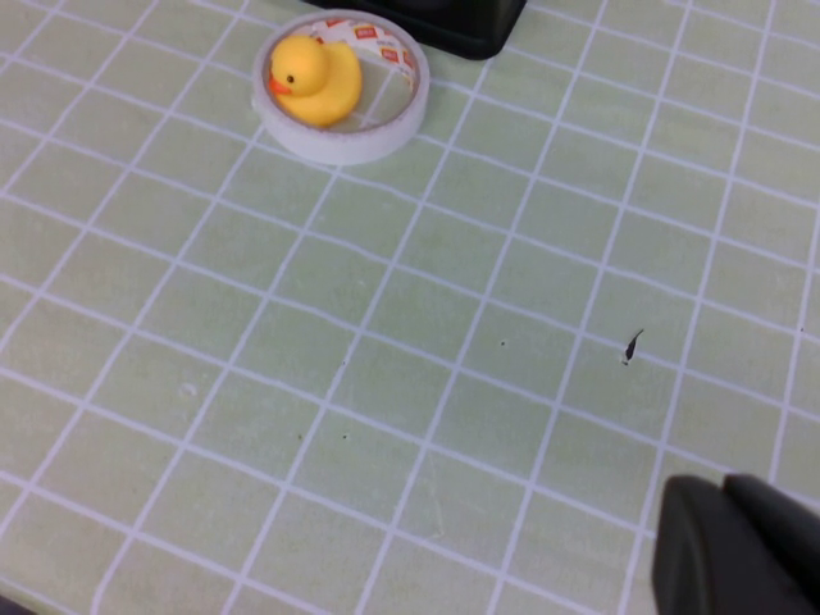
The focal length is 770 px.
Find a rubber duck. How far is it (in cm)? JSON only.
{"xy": [314, 77], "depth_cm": 39.0}
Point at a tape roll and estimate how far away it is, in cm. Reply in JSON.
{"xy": [386, 122], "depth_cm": 40.0}
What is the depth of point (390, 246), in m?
0.388
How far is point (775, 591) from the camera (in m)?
0.083
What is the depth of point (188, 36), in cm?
43.7
